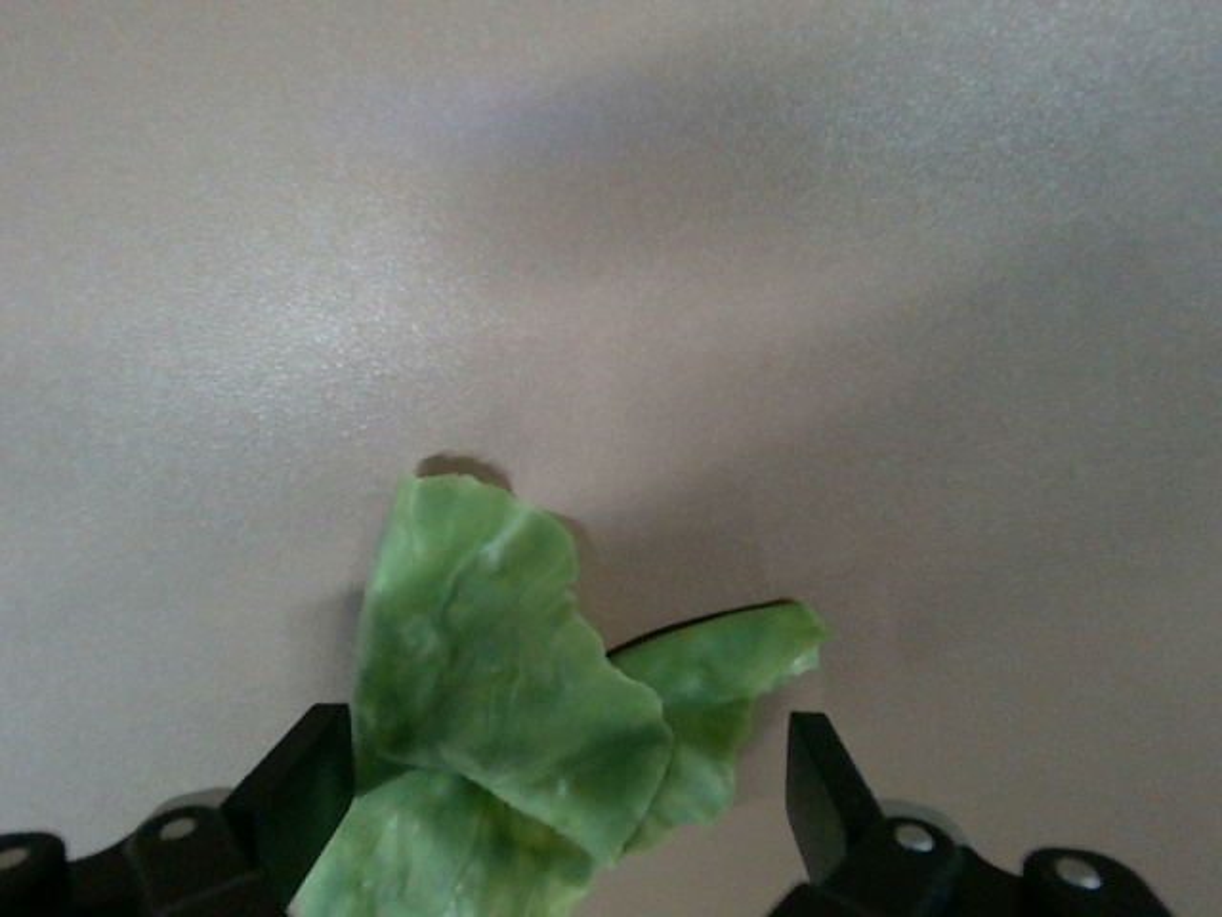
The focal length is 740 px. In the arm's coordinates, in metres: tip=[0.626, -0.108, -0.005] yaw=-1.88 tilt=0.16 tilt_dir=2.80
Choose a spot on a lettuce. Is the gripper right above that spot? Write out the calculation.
Lettuce: pixel (514, 715)
Where the gripper would land: (570, 746)
Offset right in the image: about -0.008 m
Offset up in the image: about 0.023 m
Image right, in the arm's axes = (cos(yaw), sin(yaw)) = (cos(-1.88), sin(-1.88)) = (-0.304, -0.953)
Image up, in the arm's axes = (-sin(yaw), cos(yaw)) = (0.953, -0.304)
Move = offset right * image right + offset up * image up = -0.008 * (-0.304, -0.953) + 0.023 * (0.953, -0.304) = (0.024, 0.001) m
Goal = tip + move = (0.626, -0.108) + (0.024, 0.001) = (0.650, -0.107) m
Length of the move = sqrt(0.024^2 + 0.001^2) = 0.024 m
Lined up (within 0.02 m)? 0.024 >= 0.02, so no
